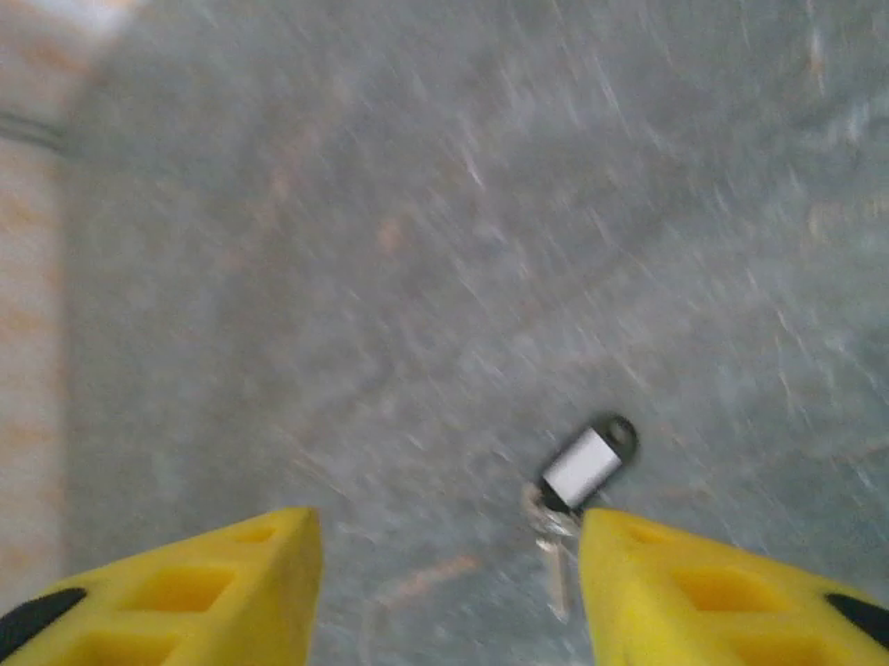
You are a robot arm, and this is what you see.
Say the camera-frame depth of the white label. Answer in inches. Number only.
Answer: 8.2
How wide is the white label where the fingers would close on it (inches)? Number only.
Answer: 0.7
